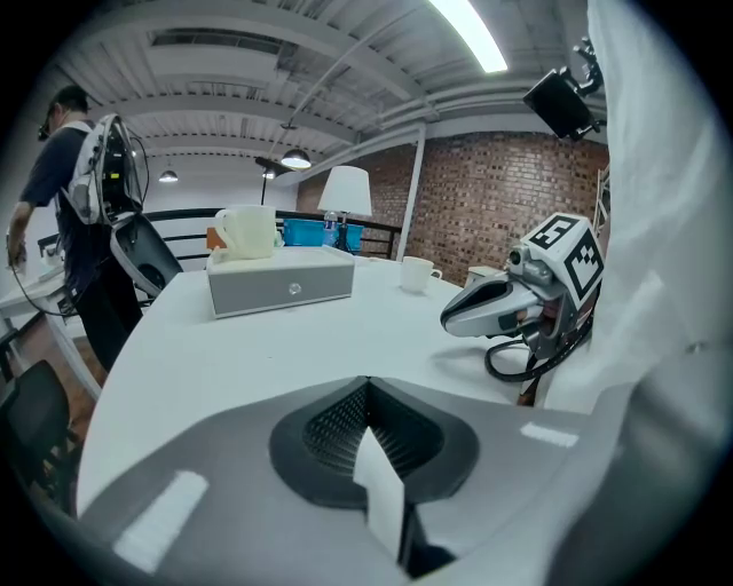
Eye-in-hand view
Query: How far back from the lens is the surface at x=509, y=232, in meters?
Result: The depth of the surface at x=509, y=232 is 1.50 m.
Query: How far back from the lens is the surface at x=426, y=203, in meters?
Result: The depth of the surface at x=426, y=203 is 2.22 m.
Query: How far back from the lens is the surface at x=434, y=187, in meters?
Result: The depth of the surface at x=434, y=187 is 2.08 m.
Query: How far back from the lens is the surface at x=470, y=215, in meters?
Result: The depth of the surface at x=470, y=215 is 1.80 m.
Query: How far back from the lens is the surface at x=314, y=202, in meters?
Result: The depth of the surface at x=314, y=202 is 4.88 m.
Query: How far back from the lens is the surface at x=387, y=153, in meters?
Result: The depth of the surface at x=387, y=153 is 2.60 m.
